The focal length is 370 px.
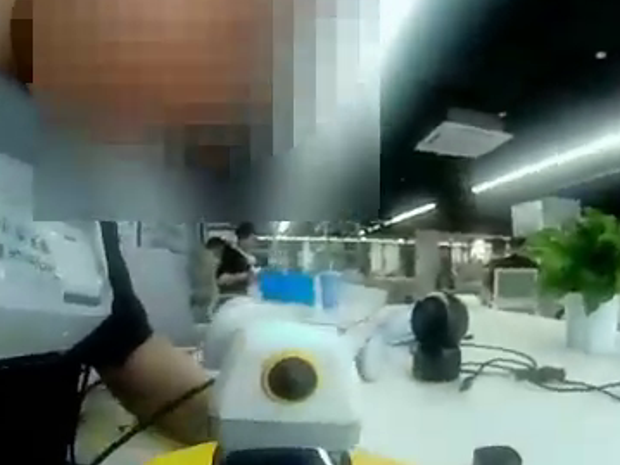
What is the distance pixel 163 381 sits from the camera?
369 mm

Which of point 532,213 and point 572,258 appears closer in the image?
point 572,258

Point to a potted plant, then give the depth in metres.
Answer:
[589,275], 0.593 metres

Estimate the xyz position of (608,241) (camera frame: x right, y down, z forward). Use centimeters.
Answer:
(60.8, -0.5, 56.1)

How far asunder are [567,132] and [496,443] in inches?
168.05

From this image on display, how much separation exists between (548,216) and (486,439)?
4.874 m

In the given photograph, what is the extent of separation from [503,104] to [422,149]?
1.272 meters

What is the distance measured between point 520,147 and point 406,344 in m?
4.139

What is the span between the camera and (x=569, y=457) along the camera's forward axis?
0.239 m

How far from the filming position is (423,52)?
2702 millimetres

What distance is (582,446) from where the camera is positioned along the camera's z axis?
252 millimetres

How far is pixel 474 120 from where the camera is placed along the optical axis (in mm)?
3458

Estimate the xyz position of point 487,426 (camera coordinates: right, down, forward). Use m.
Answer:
(0.212, 0.219, 0.347)

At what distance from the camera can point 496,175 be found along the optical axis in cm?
477.1

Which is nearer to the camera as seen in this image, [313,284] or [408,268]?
[313,284]

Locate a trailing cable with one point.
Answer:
(558, 377)

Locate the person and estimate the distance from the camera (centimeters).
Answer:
[161,365], 38.4 centimeters

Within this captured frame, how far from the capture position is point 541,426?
32.3 cm

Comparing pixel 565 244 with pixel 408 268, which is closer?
pixel 565 244

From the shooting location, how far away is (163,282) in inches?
57.18
